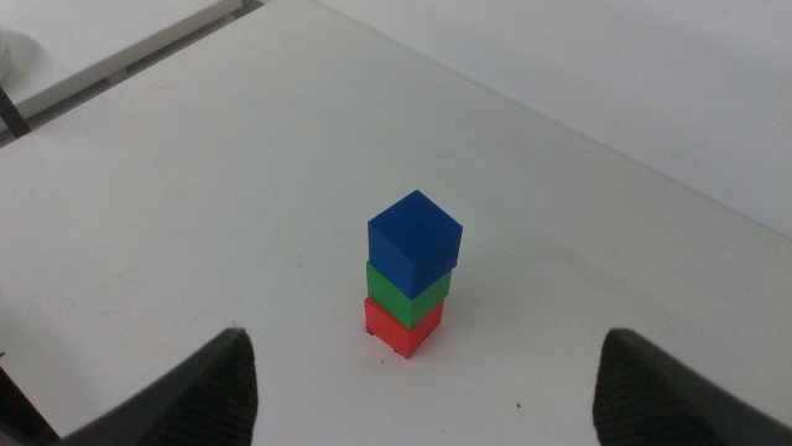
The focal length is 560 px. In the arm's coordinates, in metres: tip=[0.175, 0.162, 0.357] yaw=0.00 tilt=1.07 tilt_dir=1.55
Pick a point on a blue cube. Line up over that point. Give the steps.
Blue cube: pixel (413, 231)
Going straight down, the gripper lands: below the picture
Offset right in the picture ~ 0.011 m
Offset up in the picture ~ 0.204 m
Picture right, in the arm's axes = (cos(yaw), sin(yaw)) = (cos(0.00), sin(0.00)) = (1.000, 0.000)
Picture up, in the arm's axes = (-sin(yaw), cos(yaw)) = (0.000, 1.000)
Move = offset right * picture right + offset up * picture up = 0.011 * (1.000, 0.000) + 0.204 * (0.000, 1.000) = (0.011, 0.204) m
Goal = tip + move = (0.175, 0.162) + (0.011, 0.204) = (0.186, 0.366) m
Length of the move = sqrt(0.011**2 + 0.204**2) = 0.204 m
Lined up before the move (within 0.02 m)? 0.204 >= 0.02, so no
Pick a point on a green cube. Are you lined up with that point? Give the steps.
Green cube: pixel (408, 310)
Going straight down, the gripper lands: below the picture
Offset right in the picture ~ 0.011 m
Offset up in the picture ~ 0.180 m
Picture right, in the arm's axes = (cos(yaw), sin(yaw)) = (cos(0.00), sin(0.00)) = (1.000, 0.000)
Picture up, in the arm's axes = (-sin(yaw), cos(yaw)) = (0.000, 1.000)
Move = offset right * picture right + offset up * picture up = 0.011 * (1.000, 0.000) + 0.180 * (0.000, 1.000) = (0.011, 0.180) m
Goal = tip + move = (0.175, 0.162) + (0.011, 0.180) = (0.186, 0.342) m
Length of the move = sqrt(0.011**2 + 0.180**2) = 0.180 m
Lined up (within 0.02 m)? 0.180 >= 0.02, so no
